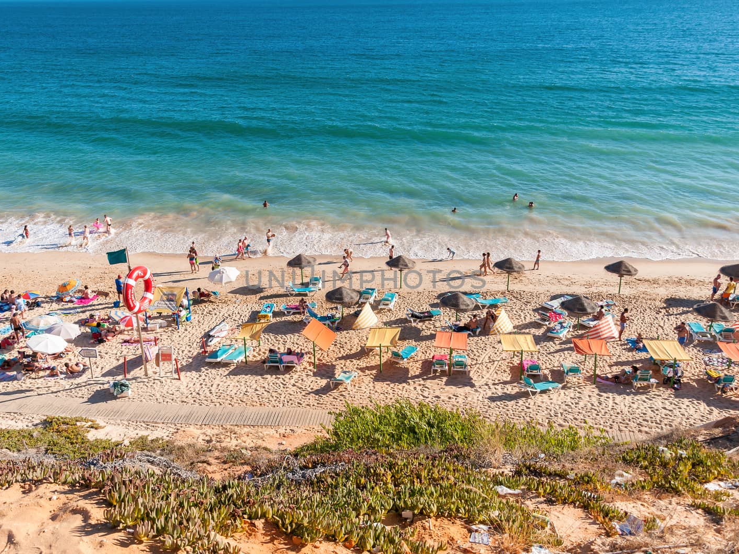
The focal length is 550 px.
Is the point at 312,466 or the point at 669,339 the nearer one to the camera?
the point at 312,466

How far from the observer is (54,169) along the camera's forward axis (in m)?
39.8

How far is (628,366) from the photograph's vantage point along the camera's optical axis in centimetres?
1722

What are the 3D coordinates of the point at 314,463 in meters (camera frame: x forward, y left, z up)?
(10.22, 1.03, -3.49)

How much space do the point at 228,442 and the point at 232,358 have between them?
185 inches

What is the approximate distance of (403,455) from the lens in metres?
10.3

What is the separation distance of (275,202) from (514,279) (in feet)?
54.8

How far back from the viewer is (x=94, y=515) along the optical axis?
7179mm

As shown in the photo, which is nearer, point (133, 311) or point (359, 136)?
point (133, 311)

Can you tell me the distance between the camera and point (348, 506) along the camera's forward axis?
8.18 metres

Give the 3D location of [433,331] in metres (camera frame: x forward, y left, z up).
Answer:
(19.67, -2.30, -1.97)

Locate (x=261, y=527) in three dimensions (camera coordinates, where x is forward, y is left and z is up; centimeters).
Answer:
(753, 149, -346)

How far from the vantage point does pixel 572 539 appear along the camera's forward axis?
7.80 meters

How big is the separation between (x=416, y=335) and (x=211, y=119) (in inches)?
1522

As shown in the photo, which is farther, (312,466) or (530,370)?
(530,370)

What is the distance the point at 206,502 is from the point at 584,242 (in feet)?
85.9

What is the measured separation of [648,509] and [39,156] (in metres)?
46.7

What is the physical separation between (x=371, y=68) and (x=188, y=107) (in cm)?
2695

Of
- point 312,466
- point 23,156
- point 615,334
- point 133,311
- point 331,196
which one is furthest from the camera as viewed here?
point 23,156

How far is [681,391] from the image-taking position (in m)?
15.8

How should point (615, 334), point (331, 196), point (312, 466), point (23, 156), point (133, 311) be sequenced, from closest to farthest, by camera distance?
point (312, 466)
point (133, 311)
point (615, 334)
point (331, 196)
point (23, 156)

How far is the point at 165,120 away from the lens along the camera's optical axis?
50199mm

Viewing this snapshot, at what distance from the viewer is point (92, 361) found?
1754 cm
